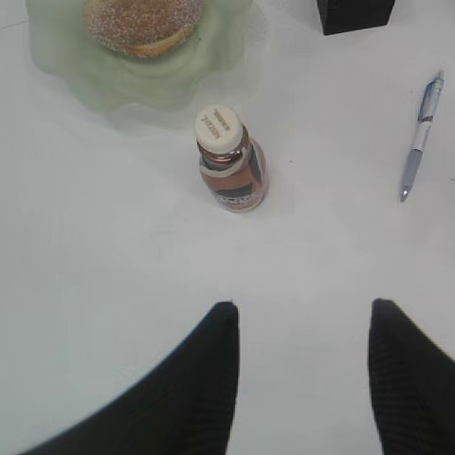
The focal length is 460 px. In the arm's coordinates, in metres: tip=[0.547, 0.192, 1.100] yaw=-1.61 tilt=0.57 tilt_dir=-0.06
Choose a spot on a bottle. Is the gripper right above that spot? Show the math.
Bottle: pixel (232, 160)
Where the gripper would land: (292, 315)
Gap right in the image ≈ -0.046 m
Gap up in the image ≈ 0.112 m
Image right, in the arm's axes = (cos(yaw), sin(yaw)) = (cos(-1.61), sin(-1.61)) = (-0.039, -0.999)
Image up, in the arm's axes = (-sin(yaw), cos(yaw)) = (0.999, -0.039)
Move = gap right * image right + gap up * image up = -0.046 * (-0.039, -0.999) + 0.112 * (0.999, -0.039) = (0.114, 0.042) m
Target = tip + move = (0.547, 0.192) + (0.114, 0.042) = (0.661, 0.234) m
Distance to move = sqrt(0.114^2 + 0.042^2) = 0.121 m
Lined up (within 0.02 m)? 0.121 >= 0.02, so no
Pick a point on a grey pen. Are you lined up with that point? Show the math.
Grey pen: pixel (434, 87)
Where the gripper would land: (292, 315)
Gap right in the image ≈ 0.146 m
Gap up in the image ≈ 0.236 m
Image right, in the arm's axes = (cos(yaw), sin(yaw)) = (cos(-1.61), sin(-1.61)) = (-0.039, -0.999)
Image up, in the arm's axes = (-sin(yaw), cos(yaw)) = (0.999, -0.039)
Move = gap right * image right + gap up * image up = 0.146 * (-0.039, -0.999) + 0.236 * (0.999, -0.039) = (0.230, -0.155) m
Target = tip + move = (0.547, 0.192) + (0.230, -0.155) = (0.777, 0.037) m
Distance to move = sqrt(0.230^2 + (-0.155)^2) = 0.277 m
Lined up (within 0.02 m)? 0.277 >= 0.02, so no
